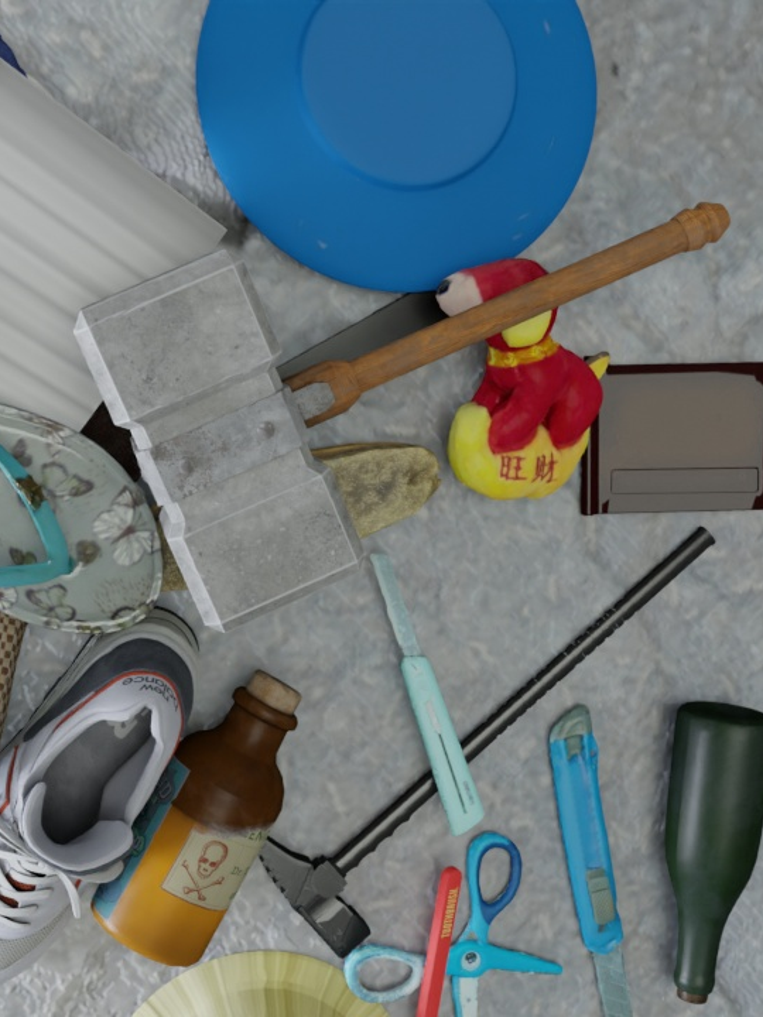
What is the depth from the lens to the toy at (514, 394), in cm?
71.0
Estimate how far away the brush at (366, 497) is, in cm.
70.4
